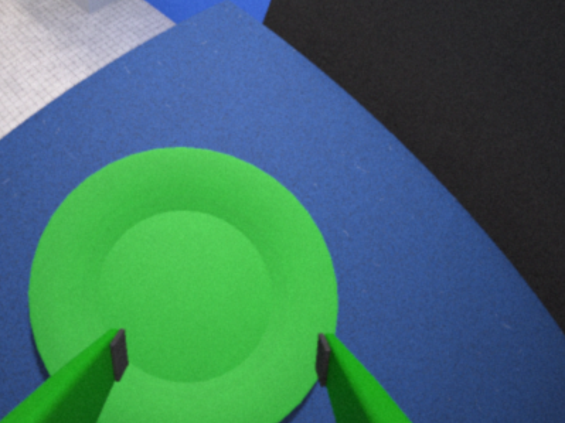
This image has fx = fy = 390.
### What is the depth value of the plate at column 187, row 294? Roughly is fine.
27 cm, roughly.

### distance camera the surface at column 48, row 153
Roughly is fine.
Estimated at 28 cm.

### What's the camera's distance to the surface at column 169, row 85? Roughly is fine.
It's about 33 cm away.

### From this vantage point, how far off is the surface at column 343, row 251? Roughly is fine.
Close to 33 cm.

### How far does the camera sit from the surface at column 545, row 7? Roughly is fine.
It's roughly 30 cm from the lens.

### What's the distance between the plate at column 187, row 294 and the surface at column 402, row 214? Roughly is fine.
The distance is about 21 cm.

